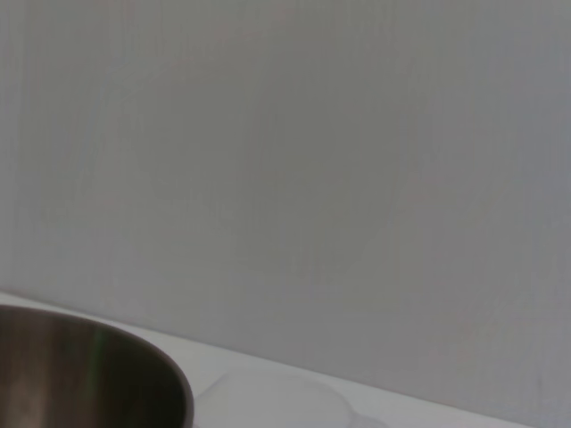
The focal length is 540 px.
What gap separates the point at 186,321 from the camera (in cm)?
49.3

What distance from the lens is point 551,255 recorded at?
0.377 metres

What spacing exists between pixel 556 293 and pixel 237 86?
0.917 ft

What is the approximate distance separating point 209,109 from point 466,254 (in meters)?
0.229

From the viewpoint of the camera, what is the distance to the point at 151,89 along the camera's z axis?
0.456 meters

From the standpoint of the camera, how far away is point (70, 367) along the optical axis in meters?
0.252

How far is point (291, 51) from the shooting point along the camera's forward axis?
0.405m

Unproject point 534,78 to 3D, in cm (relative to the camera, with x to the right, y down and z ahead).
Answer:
(15.9, -8.9, 35.6)

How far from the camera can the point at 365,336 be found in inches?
17.09

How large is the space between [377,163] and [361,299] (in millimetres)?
109

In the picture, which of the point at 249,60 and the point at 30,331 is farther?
the point at 249,60

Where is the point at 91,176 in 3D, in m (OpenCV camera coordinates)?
(-0.186, -0.036, 0.505)

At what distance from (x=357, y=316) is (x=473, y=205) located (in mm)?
125

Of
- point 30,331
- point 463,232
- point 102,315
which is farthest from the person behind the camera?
point 102,315

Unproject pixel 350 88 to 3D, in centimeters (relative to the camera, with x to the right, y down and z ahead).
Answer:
(4.3, -9.3, 39.7)

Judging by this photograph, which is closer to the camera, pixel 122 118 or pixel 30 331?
pixel 30 331

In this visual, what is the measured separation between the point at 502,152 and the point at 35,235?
446mm

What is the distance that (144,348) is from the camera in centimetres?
22.4

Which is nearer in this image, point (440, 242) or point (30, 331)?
point (30, 331)

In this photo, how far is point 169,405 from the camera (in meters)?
0.203

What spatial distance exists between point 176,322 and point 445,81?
0.311 metres

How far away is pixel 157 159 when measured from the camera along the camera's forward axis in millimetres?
466

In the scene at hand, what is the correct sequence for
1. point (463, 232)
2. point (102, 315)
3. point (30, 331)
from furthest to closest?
1. point (102, 315)
2. point (463, 232)
3. point (30, 331)
